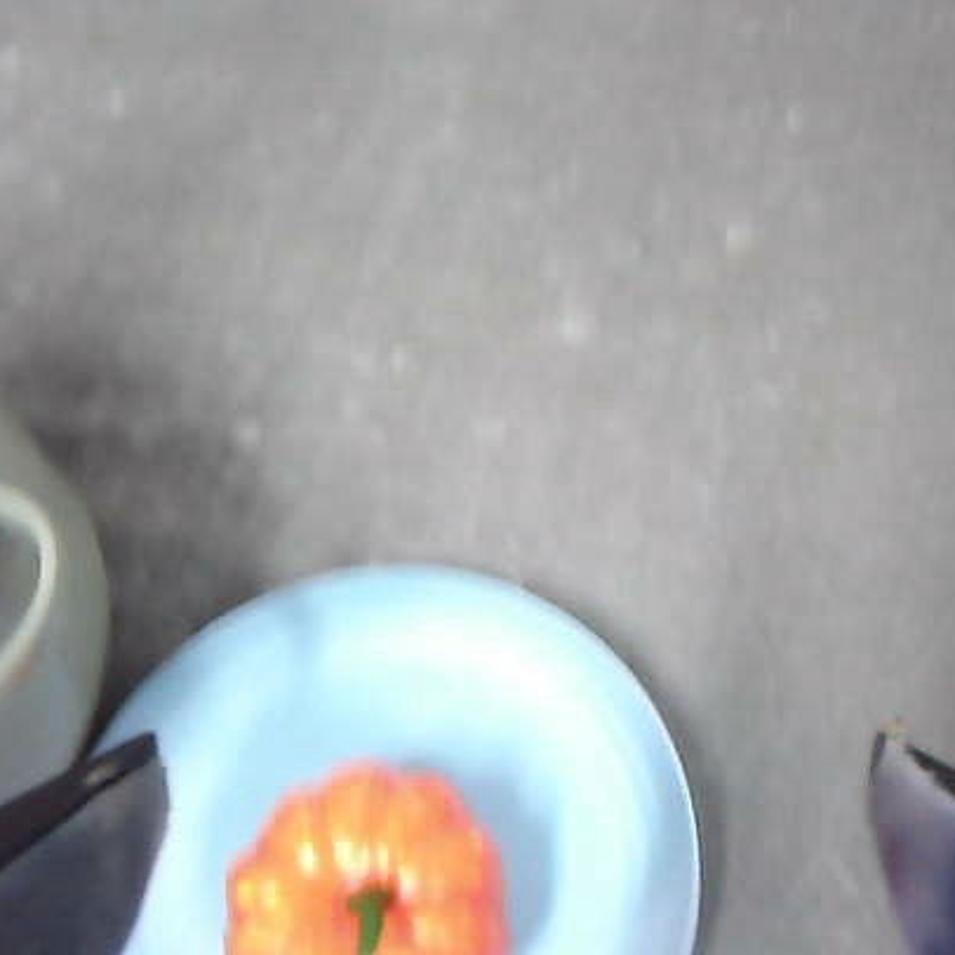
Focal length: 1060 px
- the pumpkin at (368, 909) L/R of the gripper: left
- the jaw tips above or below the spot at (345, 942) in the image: above
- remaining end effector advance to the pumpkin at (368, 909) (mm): 114
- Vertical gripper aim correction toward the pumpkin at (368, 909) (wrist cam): down
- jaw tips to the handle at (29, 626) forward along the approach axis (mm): 122
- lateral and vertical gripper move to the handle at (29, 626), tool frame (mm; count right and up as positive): (-120, -38)
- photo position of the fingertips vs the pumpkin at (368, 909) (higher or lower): higher
